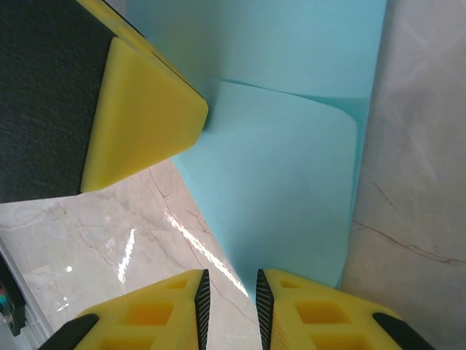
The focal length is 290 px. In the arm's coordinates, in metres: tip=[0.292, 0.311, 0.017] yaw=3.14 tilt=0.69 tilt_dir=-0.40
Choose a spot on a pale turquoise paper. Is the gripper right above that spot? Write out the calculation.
Pale turquoise paper: pixel (271, 170)
Spot straight below the gripper: (246, 274)
Offset right in the image ≈ 0.010 m
Offset up in the image ≈ 0.037 m
Image right, in the arm's axes = (cos(yaw), sin(yaw)) = (cos(3.14), sin(3.14)) = (-1.000, 0.002)
Image up, in the arm's axes = (-sin(yaw), cos(yaw)) = (-0.002, -1.000)
Move = offset right × image right + offset up × image up = 0.010 × (-1.000, 0.002) + 0.037 × (-0.002, -1.000) = (-0.010, -0.037) m
Goal = tip + move = (0.292, 0.311) + (-0.010, -0.037) = (0.282, 0.274) m
Length of the move = √((-0.010)² + (-0.037)²) = 0.038 m
Lined up (within 0.02 m)? 0.038 ≥ 0.02, so no
